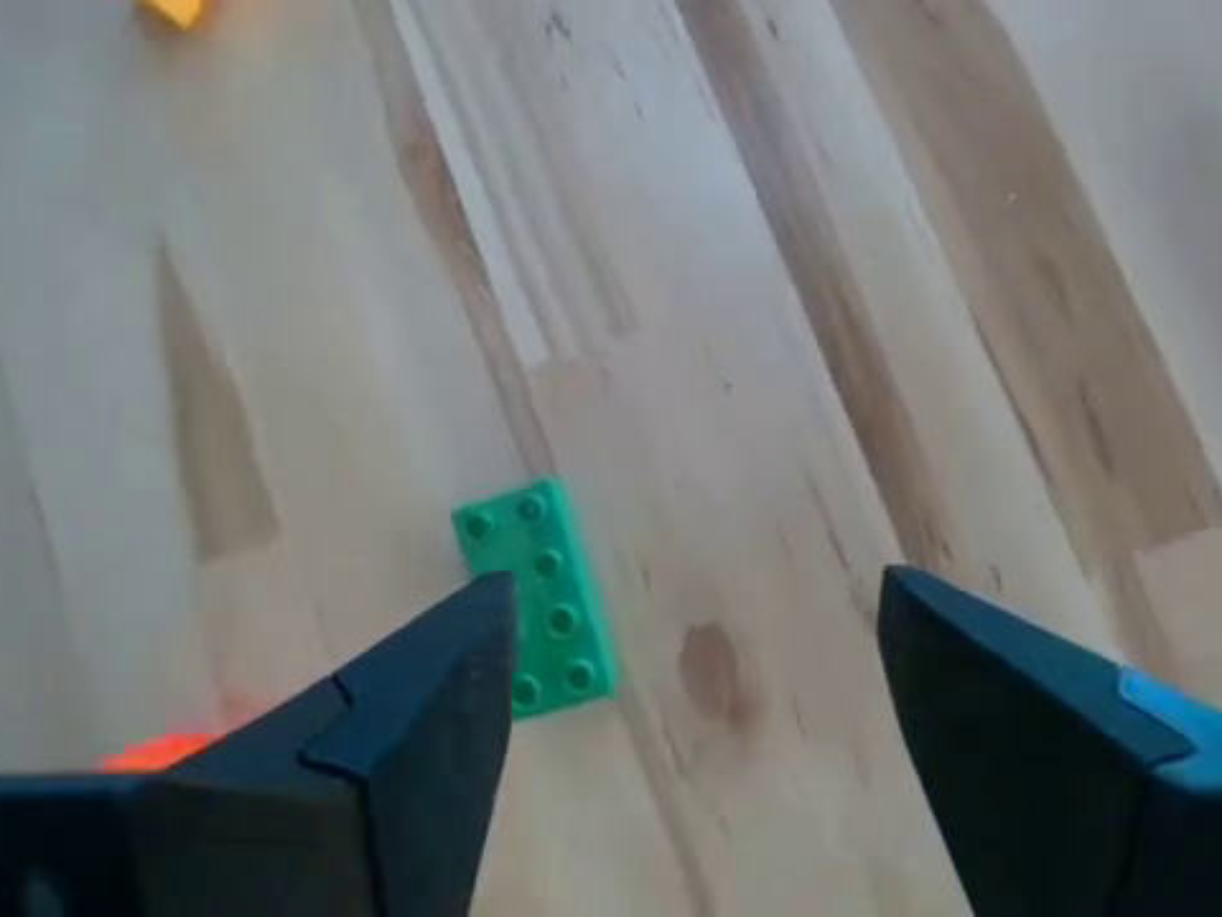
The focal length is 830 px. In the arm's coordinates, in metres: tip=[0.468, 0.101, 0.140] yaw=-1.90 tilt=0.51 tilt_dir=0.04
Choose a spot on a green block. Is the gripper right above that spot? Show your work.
Green block: at (515, 526)
Spot straight below the gripper: (761, 575)
Offset right in the image: about -0.069 m
Offset up in the image: about 0.014 m
Image right, in the arm's axes = (cos(yaw), sin(yaw)) = (cos(-1.90), sin(-1.90)) = (-0.323, -0.946)
Image up, in the arm's axes = (-sin(yaw), cos(yaw)) = (0.946, -0.323)
Move = offset right * image right + offset up * image up = -0.069 * (-0.323, -0.946) + 0.014 * (0.946, -0.323) = (0.036, 0.061) m
Goal = tip + move = (0.468, 0.101) + (0.036, 0.061) = (0.504, 0.162) m
Length of the move = sqrt(0.036^2 + 0.061^2) = 0.071 m
Lined up (within 0.02 m)? 0.071 >= 0.02, so no
